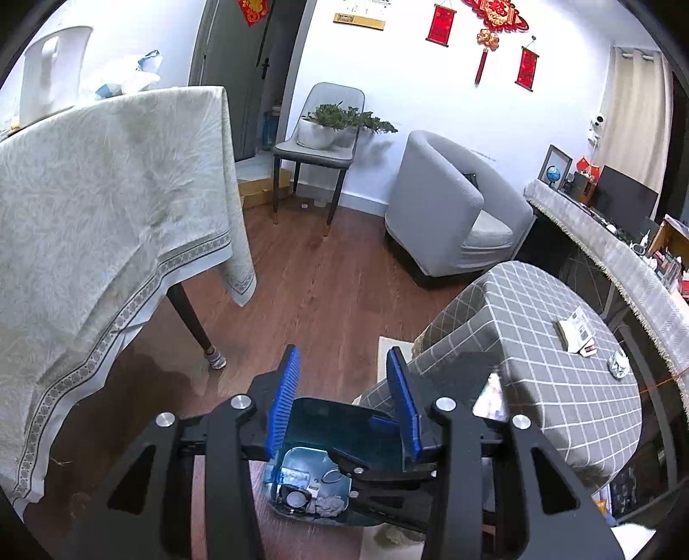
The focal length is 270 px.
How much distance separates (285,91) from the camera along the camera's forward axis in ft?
4.437

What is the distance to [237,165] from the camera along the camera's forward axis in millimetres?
2148

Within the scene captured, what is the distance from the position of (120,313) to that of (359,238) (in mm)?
1347

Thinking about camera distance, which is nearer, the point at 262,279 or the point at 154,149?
the point at 154,149

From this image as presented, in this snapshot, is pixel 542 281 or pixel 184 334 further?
pixel 184 334

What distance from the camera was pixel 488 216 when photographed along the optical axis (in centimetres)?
131.7

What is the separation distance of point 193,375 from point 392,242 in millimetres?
1249

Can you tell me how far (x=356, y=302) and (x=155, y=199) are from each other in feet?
2.915

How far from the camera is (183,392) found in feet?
2.022

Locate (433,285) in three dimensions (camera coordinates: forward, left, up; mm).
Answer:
(1285, -460, -2)

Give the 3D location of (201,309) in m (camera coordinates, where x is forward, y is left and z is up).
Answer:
(0.864, 0.512, -0.086)

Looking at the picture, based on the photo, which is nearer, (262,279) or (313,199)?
(262,279)

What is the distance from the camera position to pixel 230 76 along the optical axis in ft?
5.165

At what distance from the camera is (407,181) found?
1188 millimetres

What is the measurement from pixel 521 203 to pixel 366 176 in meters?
1.002

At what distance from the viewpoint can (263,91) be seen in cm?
202.7

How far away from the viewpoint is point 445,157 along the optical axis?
1335 millimetres

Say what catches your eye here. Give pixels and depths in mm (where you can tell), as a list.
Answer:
- grey checked cloth [538, 310]: 371 mm
- grey armchair [451, 206]: 973 mm
- bin [328, 426]: 510 mm
- long pale cloth [107, 216]
- plant [333, 118]: 1089 mm
